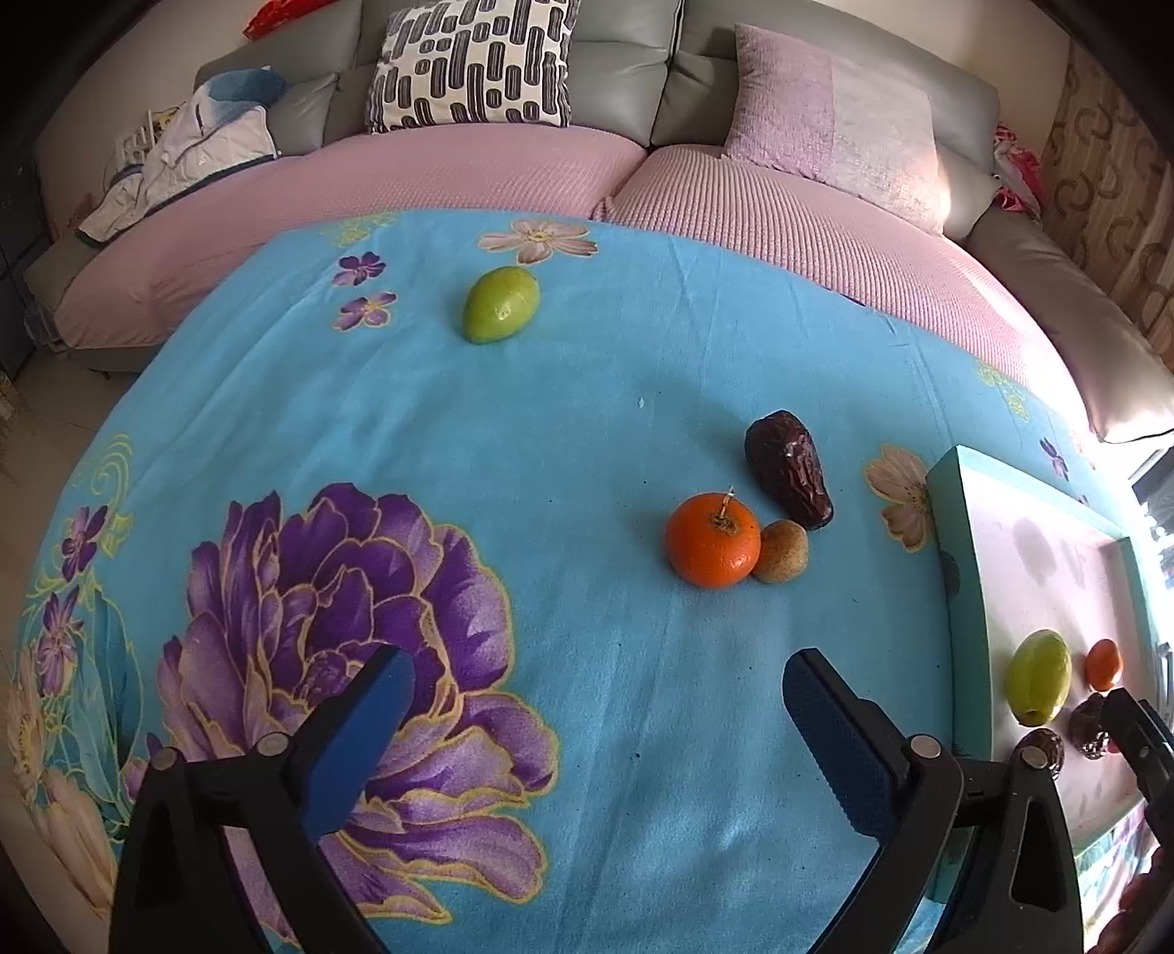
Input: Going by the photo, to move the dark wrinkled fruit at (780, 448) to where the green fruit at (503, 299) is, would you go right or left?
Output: Left.
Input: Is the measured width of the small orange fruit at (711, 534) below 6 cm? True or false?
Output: True.
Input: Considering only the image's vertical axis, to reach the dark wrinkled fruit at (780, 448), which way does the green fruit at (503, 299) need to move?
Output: Down.
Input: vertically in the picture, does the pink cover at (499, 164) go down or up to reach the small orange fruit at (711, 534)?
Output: Down.
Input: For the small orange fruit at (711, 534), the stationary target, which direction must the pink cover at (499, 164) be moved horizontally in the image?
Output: Right.
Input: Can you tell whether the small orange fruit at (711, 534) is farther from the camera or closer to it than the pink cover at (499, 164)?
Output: Closer.
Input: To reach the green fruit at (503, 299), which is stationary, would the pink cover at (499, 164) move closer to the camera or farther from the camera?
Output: Closer.
